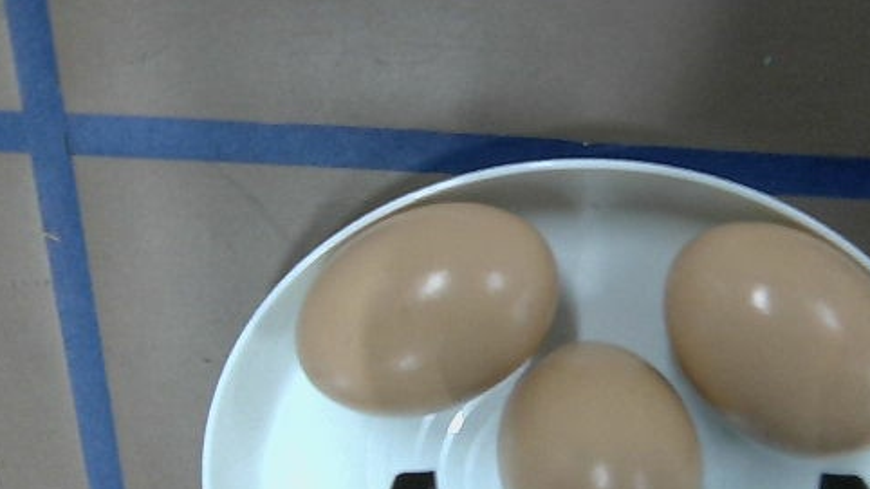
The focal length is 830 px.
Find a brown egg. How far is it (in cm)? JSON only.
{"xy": [787, 338], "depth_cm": 16.1}
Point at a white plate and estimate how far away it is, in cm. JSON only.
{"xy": [298, 470], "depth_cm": 21.0}
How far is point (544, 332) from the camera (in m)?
0.178
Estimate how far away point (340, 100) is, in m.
0.185
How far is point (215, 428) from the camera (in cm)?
19.6
